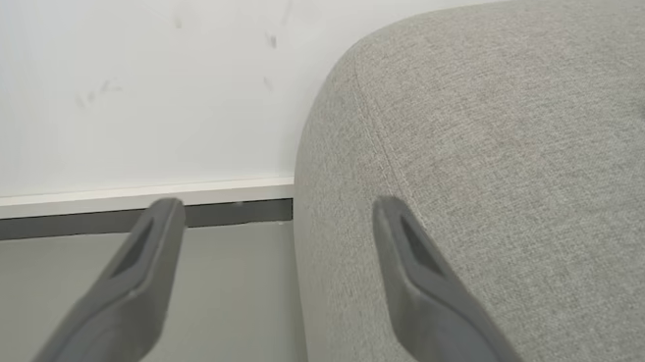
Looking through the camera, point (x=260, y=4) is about 44.7 centimetres away.
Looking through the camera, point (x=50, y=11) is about 43.2 centimetres away.
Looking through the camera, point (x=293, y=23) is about 46.0 centimetres away.
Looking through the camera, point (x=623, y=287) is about 14.9 centimetres away.
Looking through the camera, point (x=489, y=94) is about 23.3 centimetres away.
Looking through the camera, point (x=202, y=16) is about 44.8 centimetres away.
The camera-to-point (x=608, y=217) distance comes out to 16.8 centimetres.
